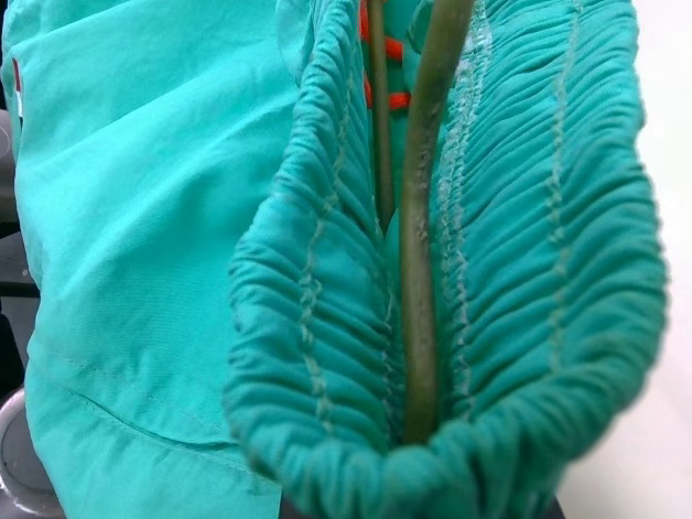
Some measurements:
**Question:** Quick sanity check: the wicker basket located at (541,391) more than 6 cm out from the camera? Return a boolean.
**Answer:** Not in the image.

**Question:** Give me the depth of the waistband located at (324,361). Give it in cm.
**Answer:** 7.3 cm.

